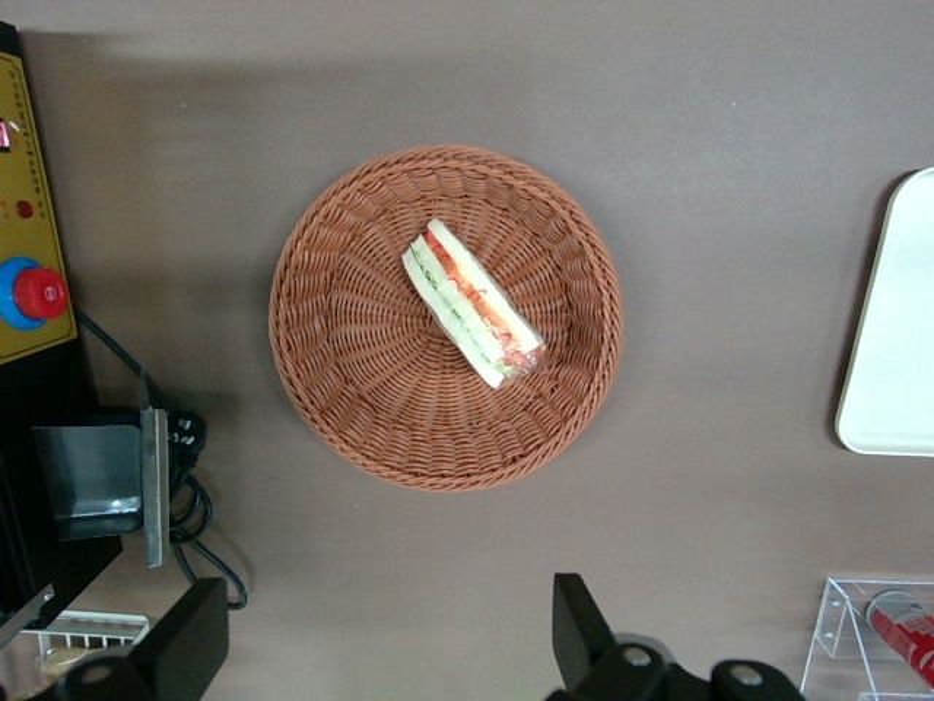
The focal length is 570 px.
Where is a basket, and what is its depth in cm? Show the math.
Location: (336, 380)
Edges: (269, 319), (622, 319)
Apparent size = 622 − 269 = 353 px
Real size ≈ 29.2 cm
Distance from the camera = focal length × real size ÷ apparent size = 570 × 29.2 ÷ 353 = 47.2 cm
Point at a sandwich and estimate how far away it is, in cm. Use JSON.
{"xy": [472, 303], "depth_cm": 42.3}
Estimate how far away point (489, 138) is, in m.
0.477
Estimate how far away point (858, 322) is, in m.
0.518
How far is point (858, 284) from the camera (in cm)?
50.9
